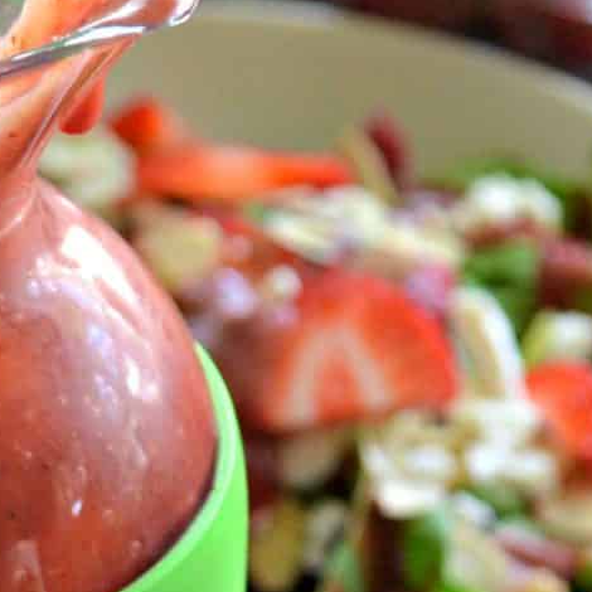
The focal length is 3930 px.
Prompt: Edge to edge, how wide is the sliced strawberry seen at 338,357? (Unit: centimeters)
Response: Around 2.5 cm.

Prompt: Can you estimate how long the sliced strawberry seen at 338,357 is? (Unit: centimeters)
Response: Around 3.7 cm.

Prompt: Depth to the sliced strawberry seen at 338,357, please. (Unit: centimeters)
Response: Around 64.0 cm.

